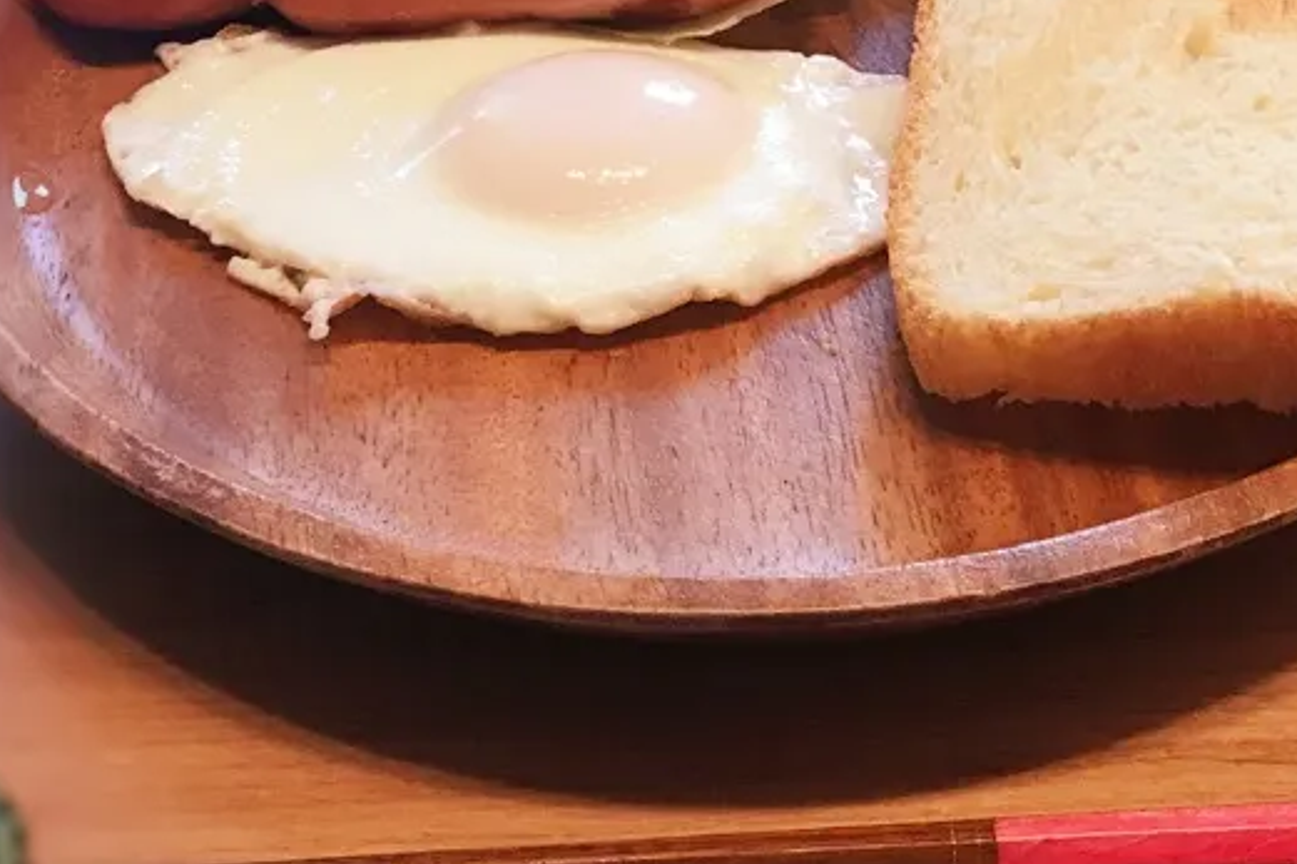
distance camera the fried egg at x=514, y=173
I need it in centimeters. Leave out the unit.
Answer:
49.8
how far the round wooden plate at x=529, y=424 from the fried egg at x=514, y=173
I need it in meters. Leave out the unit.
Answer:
0.047
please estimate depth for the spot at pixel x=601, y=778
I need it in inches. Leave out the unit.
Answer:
17.7
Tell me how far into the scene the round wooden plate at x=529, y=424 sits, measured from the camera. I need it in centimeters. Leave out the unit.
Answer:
46.7
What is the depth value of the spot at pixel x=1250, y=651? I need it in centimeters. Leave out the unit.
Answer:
46.7
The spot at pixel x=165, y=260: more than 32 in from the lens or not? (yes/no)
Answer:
no
